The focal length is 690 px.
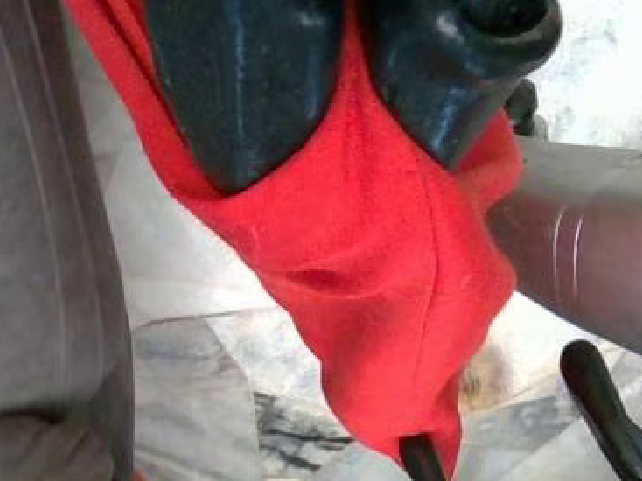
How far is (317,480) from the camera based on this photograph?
1166mm

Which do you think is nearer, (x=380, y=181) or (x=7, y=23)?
(x=380, y=181)

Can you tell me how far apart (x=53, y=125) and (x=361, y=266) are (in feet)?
1.352

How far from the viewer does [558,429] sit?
1.208 meters

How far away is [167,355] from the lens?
0.986 meters

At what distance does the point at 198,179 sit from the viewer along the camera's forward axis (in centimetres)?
7.4

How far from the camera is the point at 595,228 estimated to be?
32.3 cm

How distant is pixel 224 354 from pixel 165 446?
0.205 meters

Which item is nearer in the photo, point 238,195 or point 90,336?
point 238,195

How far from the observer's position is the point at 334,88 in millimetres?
65

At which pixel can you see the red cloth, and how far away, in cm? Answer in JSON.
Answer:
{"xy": [362, 263], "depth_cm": 8.2}

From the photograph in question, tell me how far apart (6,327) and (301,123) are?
1.409ft

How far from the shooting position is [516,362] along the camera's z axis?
111.4cm

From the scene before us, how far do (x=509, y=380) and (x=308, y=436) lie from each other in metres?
0.340

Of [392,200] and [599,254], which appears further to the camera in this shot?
[599,254]

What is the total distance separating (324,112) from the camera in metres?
0.065

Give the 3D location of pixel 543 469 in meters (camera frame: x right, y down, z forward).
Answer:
(0.404, 0.419, 1.255)

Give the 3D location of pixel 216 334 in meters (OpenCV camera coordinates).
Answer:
(-0.152, 0.137, 0.985)
